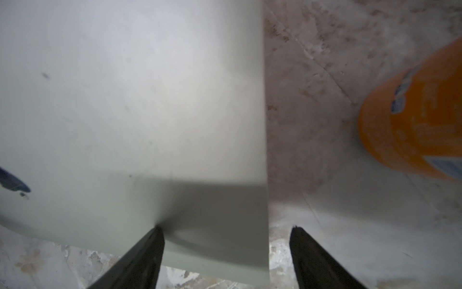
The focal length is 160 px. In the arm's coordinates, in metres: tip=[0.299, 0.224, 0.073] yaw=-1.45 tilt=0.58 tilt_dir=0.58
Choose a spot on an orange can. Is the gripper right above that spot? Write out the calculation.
Orange can: at (409, 124)
Spot straight below the gripper: (246, 204)
Error right in the image ≈ 0.089 m
Error up in the image ≈ 0.060 m
Image right, in the arm's axes = (cos(yaw), sin(yaw)) = (cos(-1.45), sin(-1.45)) = (0.121, -0.993)
Image up, in the arm's axes = (-sin(yaw), cos(yaw)) = (0.993, 0.121)
Move = error right * image right + error up * image up = 0.089 * (0.121, -0.993) + 0.060 * (0.993, 0.121) = (0.070, -0.081) m
Goal = tip + move = (0.299, 0.224) + (0.070, -0.081) = (0.369, 0.143) m
Length of the move = sqrt(0.070^2 + (-0.081)^2) = 0.107 m
Lined up (within 0.02 m)? 0.107 >= 0.02, so no
